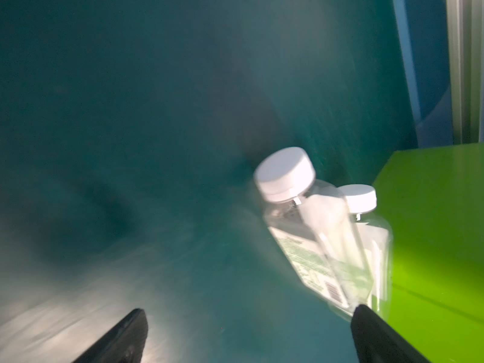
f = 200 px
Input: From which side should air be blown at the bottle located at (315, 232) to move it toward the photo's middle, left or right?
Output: right
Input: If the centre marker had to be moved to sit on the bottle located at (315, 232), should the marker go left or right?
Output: right
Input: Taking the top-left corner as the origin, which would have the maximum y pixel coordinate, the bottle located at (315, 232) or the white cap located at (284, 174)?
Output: the bottle
